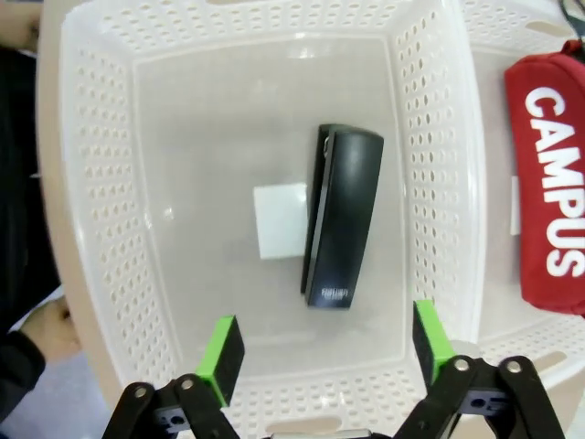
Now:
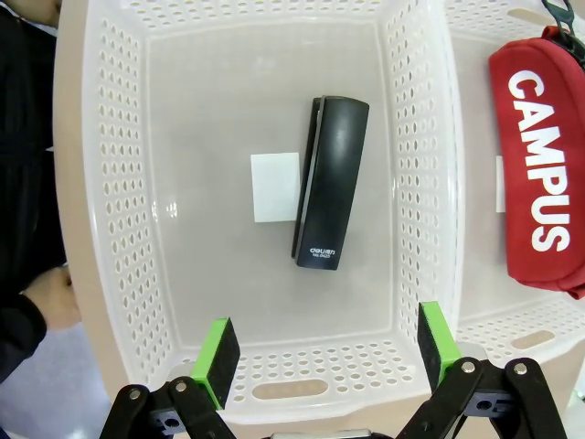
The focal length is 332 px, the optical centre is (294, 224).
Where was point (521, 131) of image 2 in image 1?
[538, 151]
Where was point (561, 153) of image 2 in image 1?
[580, 175]
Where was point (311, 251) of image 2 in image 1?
[323, 291]
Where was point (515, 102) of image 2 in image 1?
[533, 121]
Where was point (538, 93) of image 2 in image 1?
[558, 112]
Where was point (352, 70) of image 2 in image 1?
[360, 91]
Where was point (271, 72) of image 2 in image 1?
[273, 96]
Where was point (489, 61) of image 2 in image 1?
[505, 75]
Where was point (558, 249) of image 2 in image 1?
[574, 274]
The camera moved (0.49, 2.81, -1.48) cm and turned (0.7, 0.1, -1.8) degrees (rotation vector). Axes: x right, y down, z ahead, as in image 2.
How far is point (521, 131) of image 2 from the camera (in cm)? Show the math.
Match in image 1: (538, 151)
Lens distortion: too large to triangulate
Depth by eye ≈ 22.1 cm
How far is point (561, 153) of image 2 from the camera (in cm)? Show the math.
Match in image 1: (580, 175)
Lens distortion: too large to triangulate
Depth by eye ≈ 19.4 cm
